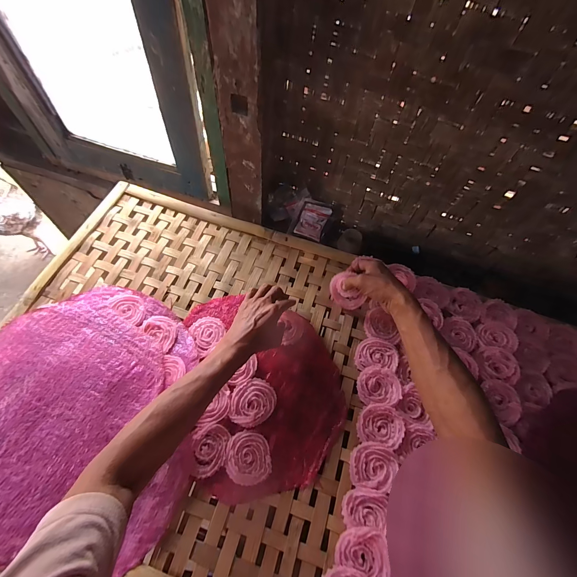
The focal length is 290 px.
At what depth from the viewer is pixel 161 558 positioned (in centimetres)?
39.1

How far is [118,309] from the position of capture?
52.8cm

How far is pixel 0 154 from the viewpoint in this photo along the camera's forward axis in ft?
2.707

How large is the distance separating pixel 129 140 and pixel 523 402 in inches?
45.32

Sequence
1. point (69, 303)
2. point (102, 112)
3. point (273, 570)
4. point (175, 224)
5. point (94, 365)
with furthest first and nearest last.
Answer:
1. point (102, 112)
2. point (175, 224)
3. point (69, 303)
4. point (94, 365)
5. point (273, 570)

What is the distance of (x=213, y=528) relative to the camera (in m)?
0.410

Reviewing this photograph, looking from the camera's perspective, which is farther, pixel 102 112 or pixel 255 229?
pixel 102 112

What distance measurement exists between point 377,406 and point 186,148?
66.3 cm

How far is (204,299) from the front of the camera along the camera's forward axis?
0.575 metres

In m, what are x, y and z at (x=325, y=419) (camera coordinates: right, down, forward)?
(0.062, 0.219, 0.489)

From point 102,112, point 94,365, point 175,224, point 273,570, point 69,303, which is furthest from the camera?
point 102,112

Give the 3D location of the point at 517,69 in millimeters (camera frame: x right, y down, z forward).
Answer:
(337, -323, 433)

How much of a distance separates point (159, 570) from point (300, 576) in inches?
7.30

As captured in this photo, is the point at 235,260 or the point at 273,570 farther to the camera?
the point at 235,260

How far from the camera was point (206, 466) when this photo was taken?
443 mm

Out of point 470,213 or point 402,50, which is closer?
point 402,50

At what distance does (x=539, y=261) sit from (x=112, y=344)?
0.912 meters

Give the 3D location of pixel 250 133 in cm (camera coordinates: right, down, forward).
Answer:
(-7.6, -30.7, 58.3)

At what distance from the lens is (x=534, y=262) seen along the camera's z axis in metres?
0.689

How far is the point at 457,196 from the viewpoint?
0.631m

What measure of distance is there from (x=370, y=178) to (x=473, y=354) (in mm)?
428

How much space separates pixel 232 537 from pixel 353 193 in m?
0.704

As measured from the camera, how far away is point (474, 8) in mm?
400
